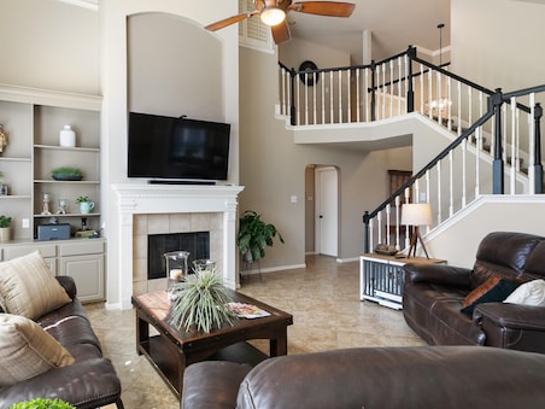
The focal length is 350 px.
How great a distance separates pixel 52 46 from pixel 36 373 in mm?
4144

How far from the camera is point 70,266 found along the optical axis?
373 cm

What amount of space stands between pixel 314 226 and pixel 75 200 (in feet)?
17.1

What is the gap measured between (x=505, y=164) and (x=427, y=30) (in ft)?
13.8

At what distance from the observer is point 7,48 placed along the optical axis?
3.69 metres

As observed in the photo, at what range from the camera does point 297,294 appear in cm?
463

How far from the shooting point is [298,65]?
7.46 meters

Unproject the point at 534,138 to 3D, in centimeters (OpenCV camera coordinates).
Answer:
(264, -68, 384)

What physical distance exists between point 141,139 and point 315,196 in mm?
4910

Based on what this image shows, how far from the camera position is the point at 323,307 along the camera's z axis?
4.13 metres

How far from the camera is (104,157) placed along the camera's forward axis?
3.93m

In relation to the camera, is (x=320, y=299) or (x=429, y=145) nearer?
(x=320, y=299)

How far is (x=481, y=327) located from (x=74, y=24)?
510cm

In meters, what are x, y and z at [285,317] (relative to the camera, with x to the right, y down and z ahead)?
(0.07, 0.75, 2.34)

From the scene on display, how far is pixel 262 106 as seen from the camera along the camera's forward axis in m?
5.86

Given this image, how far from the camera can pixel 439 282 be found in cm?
331

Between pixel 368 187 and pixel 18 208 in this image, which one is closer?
pixel 18 208

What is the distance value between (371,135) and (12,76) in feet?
17.0

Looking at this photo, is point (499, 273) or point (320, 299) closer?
point (499, 273)

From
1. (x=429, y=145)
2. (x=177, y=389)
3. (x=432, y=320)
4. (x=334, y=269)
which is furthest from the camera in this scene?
(x=334, y=269)

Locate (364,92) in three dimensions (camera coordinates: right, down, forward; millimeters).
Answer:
(1594, -1986, 6322)

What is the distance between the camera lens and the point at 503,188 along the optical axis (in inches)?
157

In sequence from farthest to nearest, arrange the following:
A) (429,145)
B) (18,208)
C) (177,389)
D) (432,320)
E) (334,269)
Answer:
(334,269), (429,145), (18,208), (432,320), (177,389)
